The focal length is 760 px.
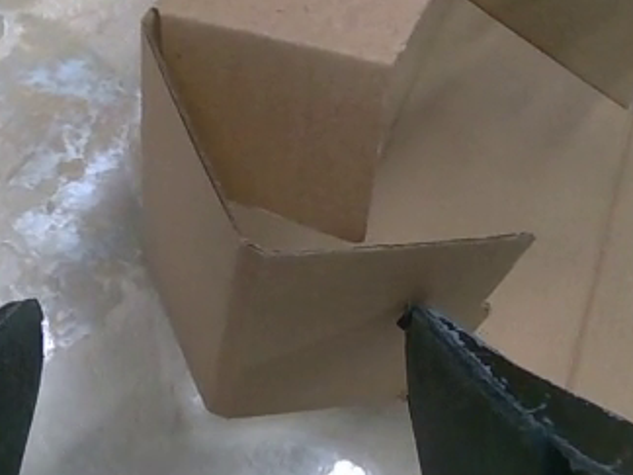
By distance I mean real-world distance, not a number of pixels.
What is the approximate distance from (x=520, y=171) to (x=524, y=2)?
69 millimetres

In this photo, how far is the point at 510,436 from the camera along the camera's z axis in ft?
0.304

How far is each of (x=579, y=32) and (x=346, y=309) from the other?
205 millimetres

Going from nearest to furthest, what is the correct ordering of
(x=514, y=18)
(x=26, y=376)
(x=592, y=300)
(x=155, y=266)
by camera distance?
1. (x=26, y=376)
2. (x=155, y=266)
3. (x=592, y=300)
4. (x=514, y=18)

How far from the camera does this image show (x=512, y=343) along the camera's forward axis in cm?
25.6

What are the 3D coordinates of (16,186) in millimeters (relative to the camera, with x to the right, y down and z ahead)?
(-86, -14, 211)

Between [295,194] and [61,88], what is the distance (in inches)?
4.35

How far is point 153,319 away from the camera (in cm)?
21.3

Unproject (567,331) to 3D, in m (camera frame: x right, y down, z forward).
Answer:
(0.085, 0.031, 0.266)

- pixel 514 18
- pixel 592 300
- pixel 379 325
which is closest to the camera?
pixel 379 325

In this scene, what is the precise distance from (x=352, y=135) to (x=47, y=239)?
10.9 cm

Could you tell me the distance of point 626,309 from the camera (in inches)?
10.87

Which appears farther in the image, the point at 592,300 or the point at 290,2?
the point at 592,300

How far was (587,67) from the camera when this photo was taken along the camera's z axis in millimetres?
314

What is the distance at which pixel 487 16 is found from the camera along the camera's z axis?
30.9 cm

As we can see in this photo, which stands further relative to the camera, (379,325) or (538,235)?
(538,235)

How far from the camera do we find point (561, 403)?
100mm

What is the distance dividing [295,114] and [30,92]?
0.119 metres

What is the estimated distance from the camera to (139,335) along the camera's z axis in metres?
0.210

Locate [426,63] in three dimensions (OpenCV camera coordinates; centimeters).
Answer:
(4.1, -6.6, 28.8)

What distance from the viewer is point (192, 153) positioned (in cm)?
13.7

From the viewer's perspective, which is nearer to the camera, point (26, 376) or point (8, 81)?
point (26, 376)
